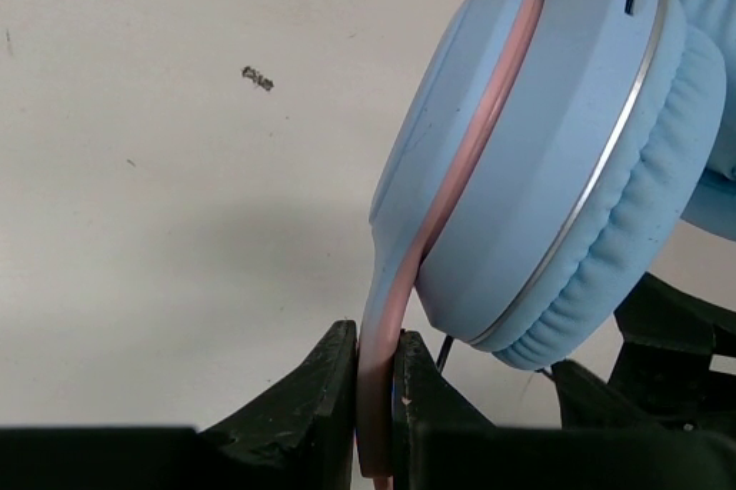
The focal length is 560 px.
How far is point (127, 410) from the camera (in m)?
0.39
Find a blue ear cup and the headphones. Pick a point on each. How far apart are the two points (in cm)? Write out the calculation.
Blue ear cup: at (589, 170), depth ≈ 9.4 cm
Headphones: at (675, 83), depth ≈ 9.7 cm
Difference across the image ≈ 2.3 cm
Depth difference = 9.7 − 9.4 = 0.3 cm
Straight-line distance = √(difference across the image² + depth difference²) = √(2.3² + 0.3²) = 2.3 cm
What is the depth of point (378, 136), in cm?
54.8
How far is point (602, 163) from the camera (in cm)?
9.4
